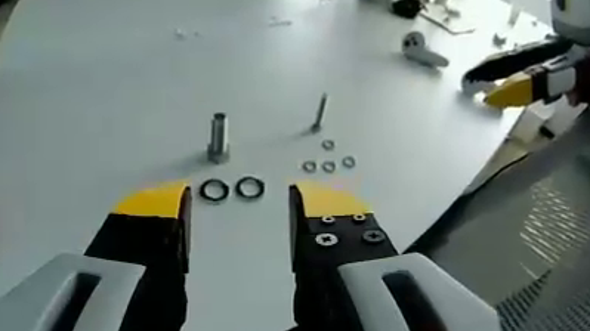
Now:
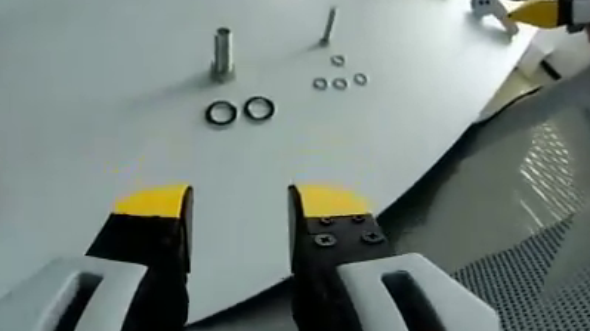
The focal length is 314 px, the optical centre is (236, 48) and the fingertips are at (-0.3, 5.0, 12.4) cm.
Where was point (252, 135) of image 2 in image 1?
[242, 211]
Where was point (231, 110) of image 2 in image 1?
[223, 188]
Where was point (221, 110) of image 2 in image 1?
[214, 187]
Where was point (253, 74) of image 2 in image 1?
[246, 156]
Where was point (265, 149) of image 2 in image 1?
[255, 226]
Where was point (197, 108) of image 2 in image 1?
[192, 184]
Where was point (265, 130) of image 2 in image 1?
[255, 208]
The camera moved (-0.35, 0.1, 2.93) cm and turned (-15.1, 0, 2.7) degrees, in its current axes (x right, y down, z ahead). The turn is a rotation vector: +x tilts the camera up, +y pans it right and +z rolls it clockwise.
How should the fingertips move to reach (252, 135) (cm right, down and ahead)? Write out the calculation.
Same point in image 1: (242, 211)
Lens distortion: too large to triangulate
Estimated depth ≈ 31.7 cm
Right of the camera ≈ 1.6 cm
Down from the camera ≈ 9.0 cm
Offset = (right, down, depth) - fingertips = (1.6, 9.0, 31.7) - (-0.3, 5.0, 12.4) = (1.9, 4.0, 19.3) cm
Is that point where the fingertips would close? no
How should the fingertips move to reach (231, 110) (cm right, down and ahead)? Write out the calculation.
Same point in image 1: (223, 188)
Lens distortion: too large to triangulate
Estimated depth ≈ 33.9 cm
Right of the camera = (x - centre x) * depth / focal length = (231 - 236) * 33.9 / 314 = -0.5 cm
Down from the camera = (y - centre y) * depth / focal length = (110 - 48) * 33.9 / 314 = 6.7 cm
Offset = (right, down, depth) - fingertips = (-0.5, 6.7, 33.9) - (-0.3, 5.0, 12.4) = (-0.2, 1.7, 21.5) cm
Is that point where the fingertips would close? no
